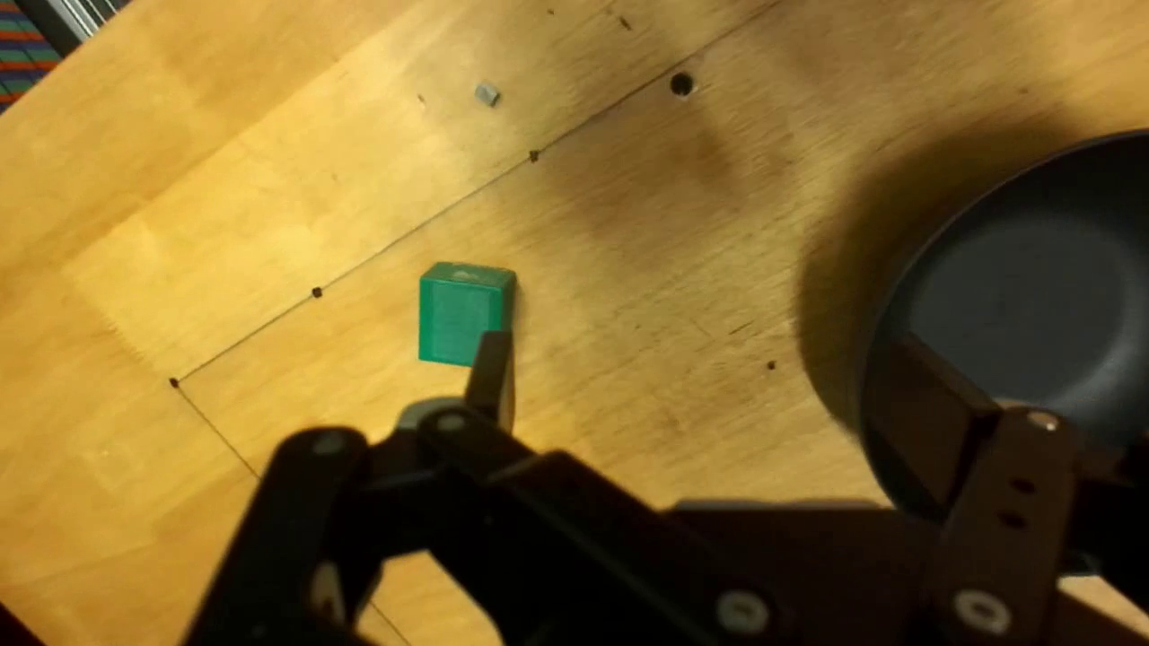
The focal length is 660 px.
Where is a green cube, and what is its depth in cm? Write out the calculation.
Pixel: (464, 290)
Endpoints: (459, 364), (469, 265)
Apparent size = √((469 - 459)² + (364 - 265)²) = 100 px
Real size ≈ 4.3 cm
Depth = focal length · real size / apparent size = 660 · 4.3 / 100 = 28.4 cm
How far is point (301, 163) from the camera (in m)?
0.292
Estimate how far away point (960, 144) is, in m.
0.258
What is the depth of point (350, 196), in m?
0.293
